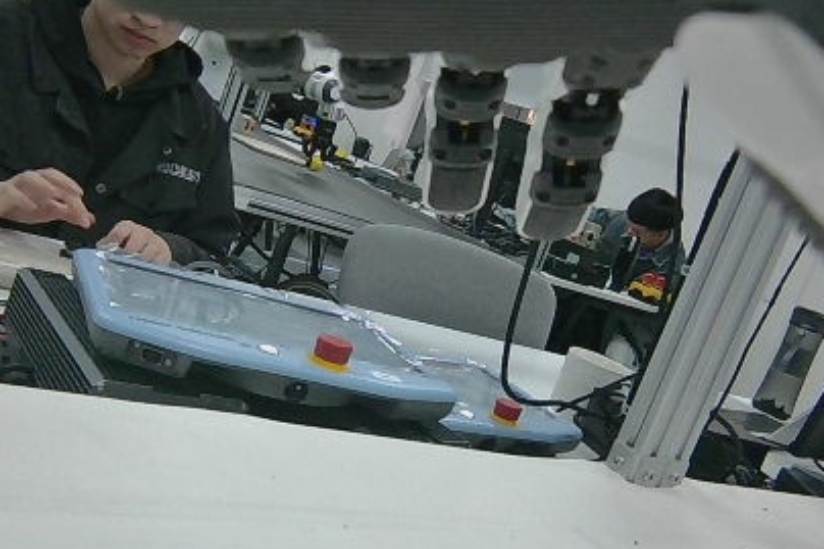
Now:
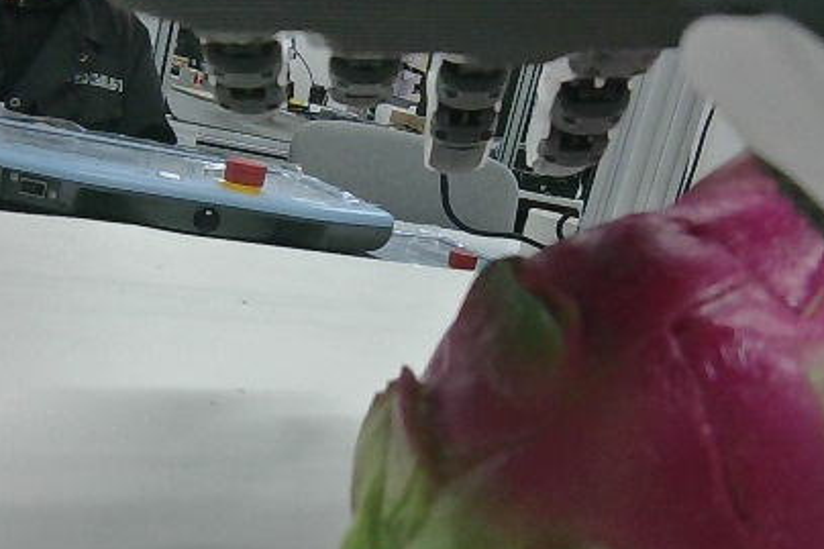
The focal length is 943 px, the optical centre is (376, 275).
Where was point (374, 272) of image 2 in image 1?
[441, 468]
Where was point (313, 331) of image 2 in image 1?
out of view
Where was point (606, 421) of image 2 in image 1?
out of view
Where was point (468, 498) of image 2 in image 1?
out of view
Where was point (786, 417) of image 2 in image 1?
out of view
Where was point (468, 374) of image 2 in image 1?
out of view
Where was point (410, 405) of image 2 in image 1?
out of view
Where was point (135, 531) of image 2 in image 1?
out of view
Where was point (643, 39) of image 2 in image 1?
on the gripper
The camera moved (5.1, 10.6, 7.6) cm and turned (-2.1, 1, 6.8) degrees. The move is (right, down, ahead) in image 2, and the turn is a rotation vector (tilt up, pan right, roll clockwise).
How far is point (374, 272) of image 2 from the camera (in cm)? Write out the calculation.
In image 1: (441, 468)
Lens distortion: small
Corrected for the turn = (441, 468) rotated by (2.1, -1, -6.8) degrees = (444, 424)
Disparity in y = 424 − 272 = 152 px
Pixels from centre = 424 − 275 = 149 px
Depth = (focal length × move down − pixels from centre × move ahead) ÷ disparity = (943 × 10.6 − 149 × 7.6) ÷ 152 = (9995.8 − 1132.4) ÷ 152 = 8863.4 ÷ 152 = 58.3 cm
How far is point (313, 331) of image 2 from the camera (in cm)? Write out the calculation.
In image 1: out of view, so can't triangulate
Depth by eye ≈ 42.0 cm
